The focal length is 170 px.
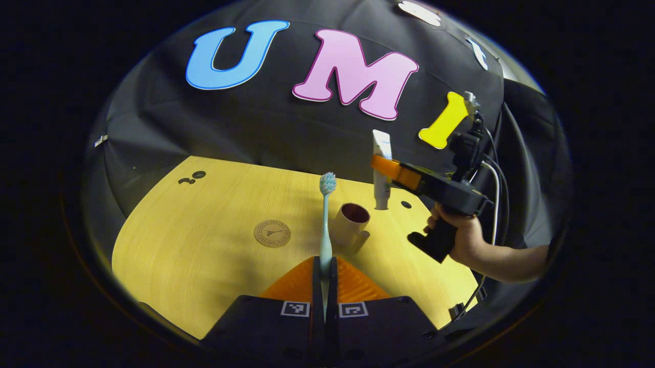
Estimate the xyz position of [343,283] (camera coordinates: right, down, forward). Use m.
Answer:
(0.011, 0.071, 0.090)

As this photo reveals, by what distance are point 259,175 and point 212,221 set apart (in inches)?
11.12

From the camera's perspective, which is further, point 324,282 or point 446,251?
point 446,251

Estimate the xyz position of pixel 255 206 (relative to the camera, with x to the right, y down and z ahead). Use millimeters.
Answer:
(-202, 58, 434)

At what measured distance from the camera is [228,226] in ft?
1.125

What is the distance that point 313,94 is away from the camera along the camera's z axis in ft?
1.391

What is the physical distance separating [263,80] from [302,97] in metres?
0.144

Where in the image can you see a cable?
(496, 204)

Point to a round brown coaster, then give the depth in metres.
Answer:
(272, 233), 0.371 metres

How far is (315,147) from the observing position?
1.892ft

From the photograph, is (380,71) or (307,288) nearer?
(307,288)

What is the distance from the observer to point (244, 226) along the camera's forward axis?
1.190 feet

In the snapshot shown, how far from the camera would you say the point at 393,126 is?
1.706 feet

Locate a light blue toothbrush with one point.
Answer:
[326,220]

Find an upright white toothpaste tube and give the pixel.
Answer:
[381, 191]

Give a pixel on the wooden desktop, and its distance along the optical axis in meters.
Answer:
(194, 245), 0.257 meters

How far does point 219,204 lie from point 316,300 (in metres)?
0.439

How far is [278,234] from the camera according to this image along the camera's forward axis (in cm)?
37.2

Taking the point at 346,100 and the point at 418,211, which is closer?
the point at 346,100

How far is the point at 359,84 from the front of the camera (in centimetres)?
40.5

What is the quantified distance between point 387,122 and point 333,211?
1.290 ft

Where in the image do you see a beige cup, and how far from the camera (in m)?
[350,222], 0.329 m

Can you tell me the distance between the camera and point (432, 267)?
0.330 metres
